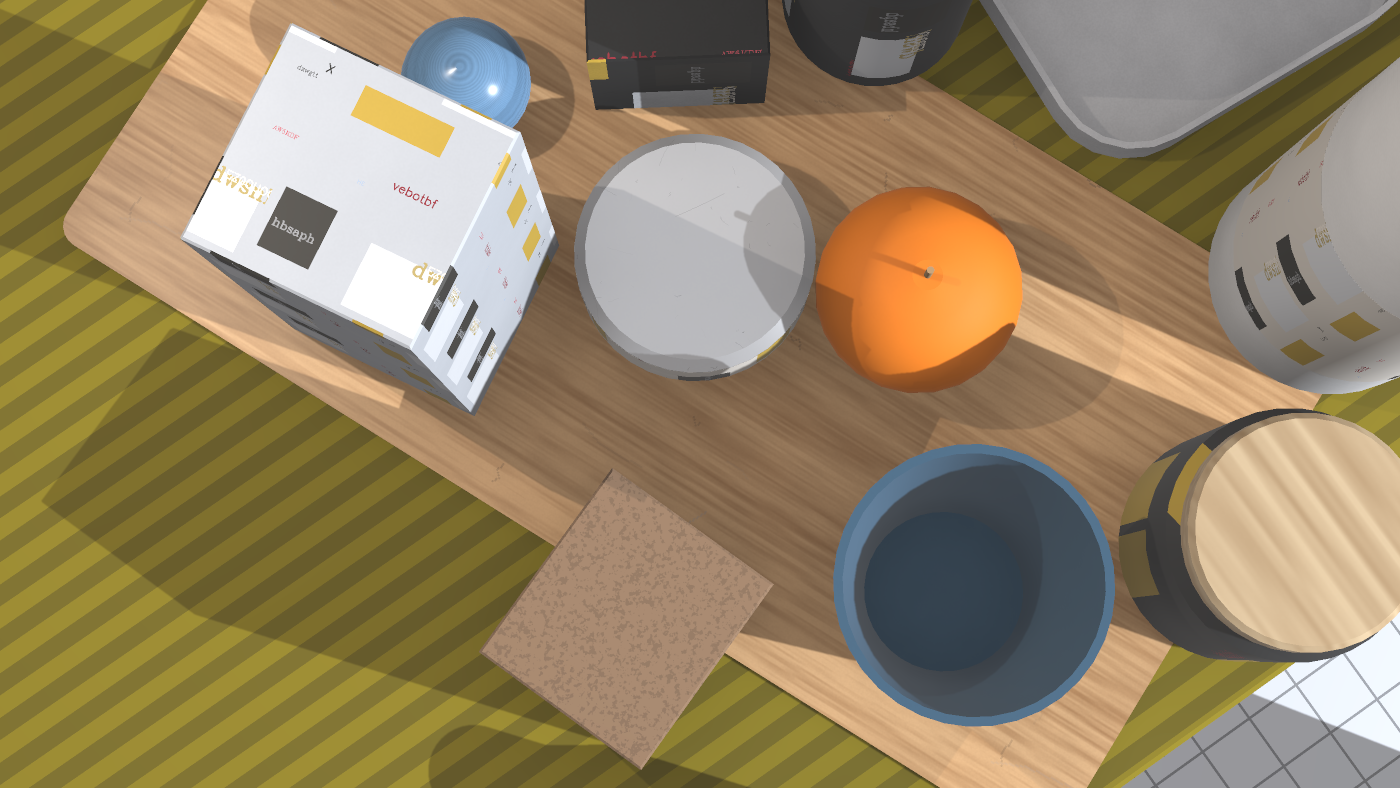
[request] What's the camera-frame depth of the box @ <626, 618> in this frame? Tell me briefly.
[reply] About 74.2 centimetres.
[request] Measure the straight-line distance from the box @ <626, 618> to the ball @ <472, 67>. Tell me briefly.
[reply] 20.6 centimetres
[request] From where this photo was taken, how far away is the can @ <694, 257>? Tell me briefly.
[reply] Depth: 81.8 centimetres.
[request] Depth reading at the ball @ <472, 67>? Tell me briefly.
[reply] Maybe 81.4 centimetres.
